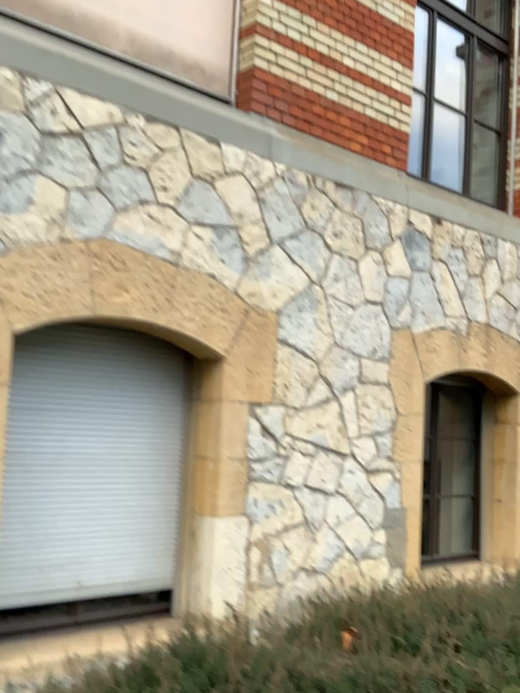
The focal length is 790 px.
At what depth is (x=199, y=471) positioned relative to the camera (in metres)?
4.88

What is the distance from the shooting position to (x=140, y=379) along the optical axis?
16.0ft

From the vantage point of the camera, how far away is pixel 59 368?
450 centimetres

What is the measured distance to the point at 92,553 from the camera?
181 inches

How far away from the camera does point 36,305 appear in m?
4.06

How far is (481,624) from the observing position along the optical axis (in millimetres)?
3536

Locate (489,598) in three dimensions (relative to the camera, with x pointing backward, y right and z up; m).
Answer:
(-3.97, 1.17, -1.29)

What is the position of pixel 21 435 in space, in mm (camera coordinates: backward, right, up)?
(-4316, -1280, -478)

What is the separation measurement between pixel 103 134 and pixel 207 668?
2.79 metres

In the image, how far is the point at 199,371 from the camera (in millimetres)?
4960

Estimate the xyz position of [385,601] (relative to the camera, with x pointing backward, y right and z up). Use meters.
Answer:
(-4.03, 0.65, -1.32)

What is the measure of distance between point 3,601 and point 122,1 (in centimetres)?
345

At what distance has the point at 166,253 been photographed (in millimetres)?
4582

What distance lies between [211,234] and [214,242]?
0.17 ft

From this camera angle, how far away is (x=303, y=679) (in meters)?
2.94

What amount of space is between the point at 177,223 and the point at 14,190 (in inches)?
38.6

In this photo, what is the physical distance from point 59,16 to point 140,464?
2583 millimetres
